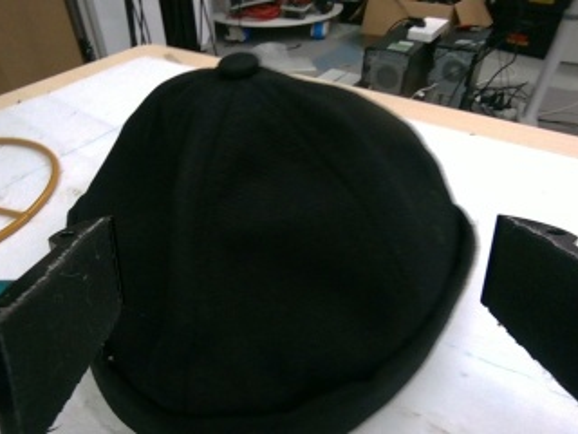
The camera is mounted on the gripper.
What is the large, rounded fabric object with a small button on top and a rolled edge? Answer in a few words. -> A brimless cap
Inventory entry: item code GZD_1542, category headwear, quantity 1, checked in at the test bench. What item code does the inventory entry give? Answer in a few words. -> GZD_1542
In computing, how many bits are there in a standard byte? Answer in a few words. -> Eight bits
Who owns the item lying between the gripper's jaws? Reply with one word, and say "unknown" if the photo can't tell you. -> Unknown
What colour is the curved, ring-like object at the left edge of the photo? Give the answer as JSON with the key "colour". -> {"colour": "yellow-brown"}
Depth estimate for point (519,35), please. -> Around 239.9 cm
